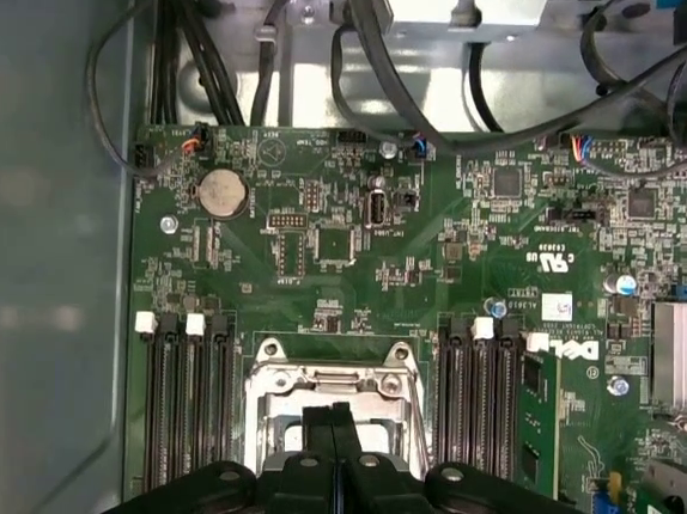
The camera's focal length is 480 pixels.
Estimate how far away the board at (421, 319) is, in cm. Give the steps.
Physical size ≈ 22.5 cm
Edge pixels: (130, 309), (652, 327)
Apparent size = sqrt((652 - 130)^2 + (327 - 309)^2) = 522 px
Distance = focal length * physical size / apparent size = 480 * 22.5 / 522 = 20.7 cm
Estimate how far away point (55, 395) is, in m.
0.154
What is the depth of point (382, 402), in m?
0.197
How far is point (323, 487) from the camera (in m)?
0.096
